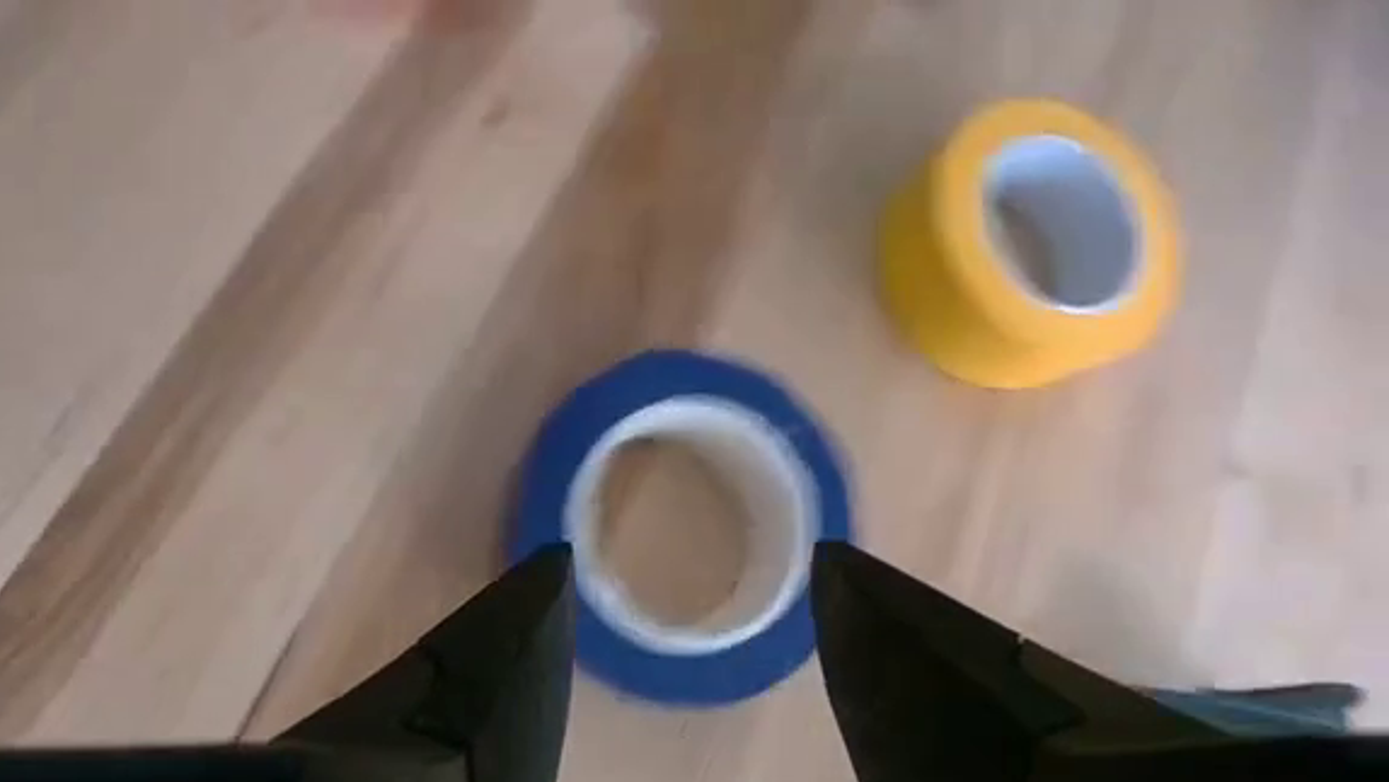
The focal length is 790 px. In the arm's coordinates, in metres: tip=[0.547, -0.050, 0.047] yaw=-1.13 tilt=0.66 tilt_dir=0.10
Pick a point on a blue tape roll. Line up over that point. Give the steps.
Blue tape roll: pixel (683, 526)
Going straight down, the gripper lands at: (619, 591)
Offset right in the picture ≈ 0.013 m
Offset up in the picture ≈ 0.013 m
Picture right, in the arm's axes = (cos(yaw), sin(yaw)) = (cos(-1.13), sin(-1.13)) = (0.427, -0.904)
Picture up, in the arm's axes = (-sin(yaw), cos(yaw)) = (0.904, 0.427)
Move = offset right × picture right + offset up × picture up = 0.013 × (0.427, -0.904) + 0.013 × (0.904, 0.427) = (0.017, -0.006) m
Target = tip + move = (0.547, -0.050) + (0.017, -0.006) = (0.564, -0.056) m
Length of the move = √(0.017² + (-0.006)²) = 0.018 m
Lined up to begin with (within 0.02 m)? 0.018 < 0.02, so yes
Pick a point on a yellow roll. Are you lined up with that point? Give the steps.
Yellow roll: pixel (1032, 238)
Going straight down, the gripper lands at: (619, 591)
Offset right in the picture ≈ 0.102 m
Offset up in the picture ≈ 0.087 m
Picture right, in the arm's axes = (cos(yaw), sin(yaw)) = (cos(-1.13), sin(-1.13)) = (0.427, -0.904)
Picture up, in the arm's axes = (-sin(yaw), cos(yaw)) = (0.904, 0.427)
Move = offset right × picture right + offset up × picture up = 0.102 × (0.427, -0.904) + 0.087 × (0.904, 0.427) = (0.122, -0.055) m
Target = tip + move = (0.547, -0.050) + (0.122, -0.055) = (0.669, -0.105) m
Length of the move = √(0.122² + (-0.055)²) = 0.134 m
Lined up (within 0.02 m)? 0.134 ≥ 0.02, so no
